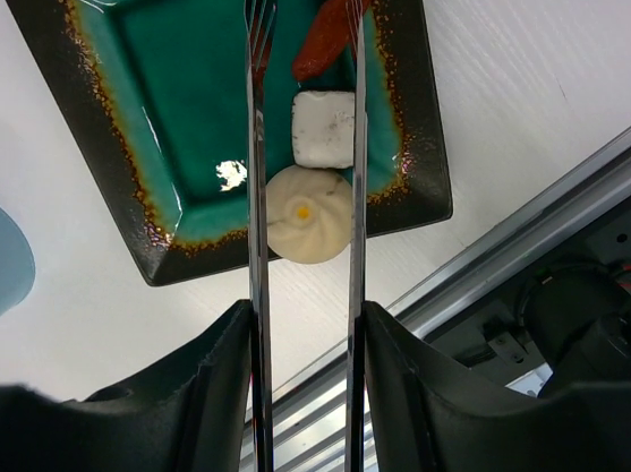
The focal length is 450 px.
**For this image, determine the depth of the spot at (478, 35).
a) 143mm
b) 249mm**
b)

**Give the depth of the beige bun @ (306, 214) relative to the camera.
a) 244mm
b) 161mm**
a)

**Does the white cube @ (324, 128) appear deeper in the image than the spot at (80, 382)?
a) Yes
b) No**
b)

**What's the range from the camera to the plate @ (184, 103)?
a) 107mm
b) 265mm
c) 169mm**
b)

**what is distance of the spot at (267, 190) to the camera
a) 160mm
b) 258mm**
b)

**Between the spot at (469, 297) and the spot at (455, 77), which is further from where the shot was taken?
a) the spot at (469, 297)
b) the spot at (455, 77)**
a)

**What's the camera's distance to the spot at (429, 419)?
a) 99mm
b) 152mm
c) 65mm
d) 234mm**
c)

